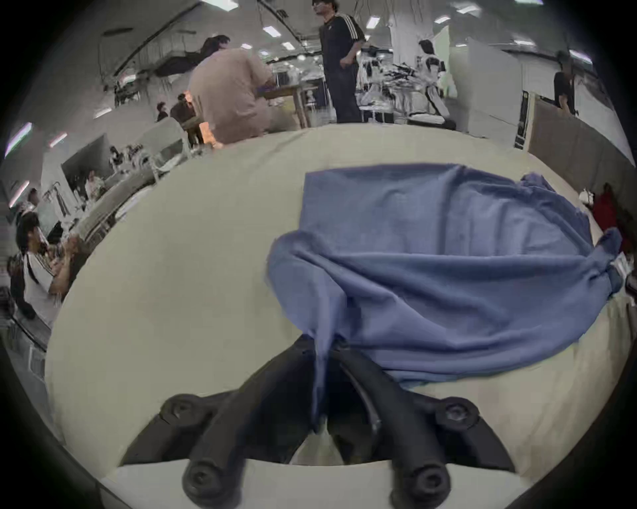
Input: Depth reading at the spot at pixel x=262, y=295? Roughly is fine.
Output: Estimated at 152 mm.
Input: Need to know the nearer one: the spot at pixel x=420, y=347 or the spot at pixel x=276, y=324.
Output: Pretty sure it's the spot at pixel x=420, y=347.
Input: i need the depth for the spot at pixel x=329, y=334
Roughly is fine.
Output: 103 mm or so.
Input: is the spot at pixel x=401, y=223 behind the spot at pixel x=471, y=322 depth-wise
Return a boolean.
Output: True
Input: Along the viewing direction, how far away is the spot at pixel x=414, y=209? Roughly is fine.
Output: That's 185 mm.
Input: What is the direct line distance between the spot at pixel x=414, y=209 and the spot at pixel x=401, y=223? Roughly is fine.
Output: About 37 mm.
